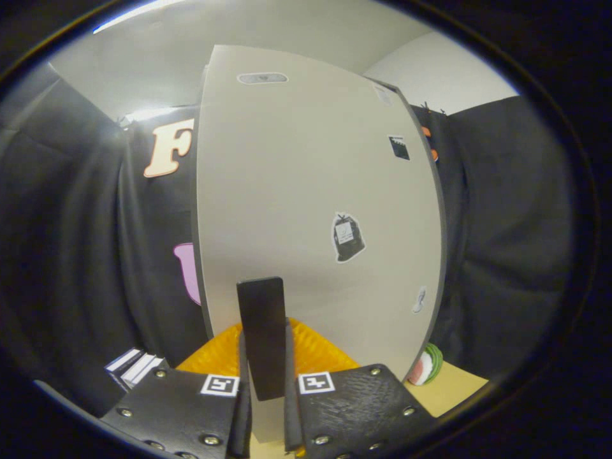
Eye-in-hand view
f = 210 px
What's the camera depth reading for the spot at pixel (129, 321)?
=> Approximately 49.2 cm
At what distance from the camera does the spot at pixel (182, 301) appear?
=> Approximately 59.6 cm
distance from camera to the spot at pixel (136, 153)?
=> Approximately 63.2 cm
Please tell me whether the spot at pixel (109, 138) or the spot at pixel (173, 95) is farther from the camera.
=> The spot at pixel (173, 95)
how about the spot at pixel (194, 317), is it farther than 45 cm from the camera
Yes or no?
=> Yes
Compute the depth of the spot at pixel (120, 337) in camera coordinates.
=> Approximately 41.7 cm
